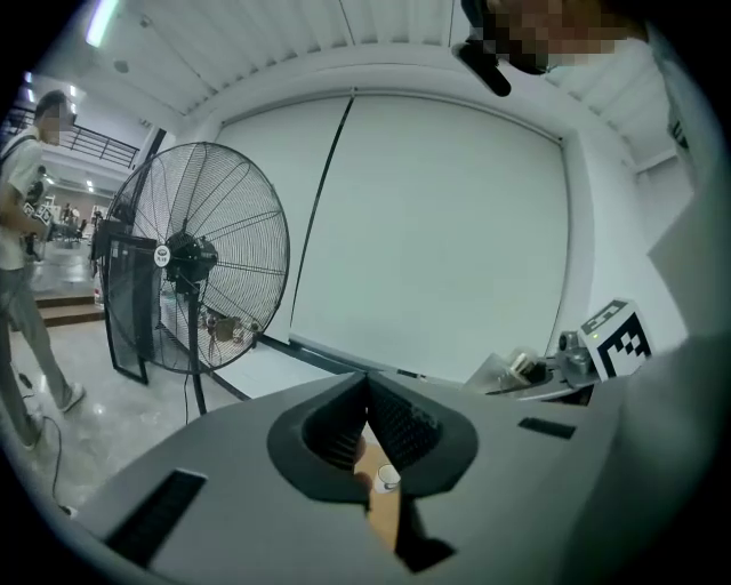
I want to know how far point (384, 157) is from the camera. around 0.932m
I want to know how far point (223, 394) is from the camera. around 0.985m
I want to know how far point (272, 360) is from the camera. around 1.095m
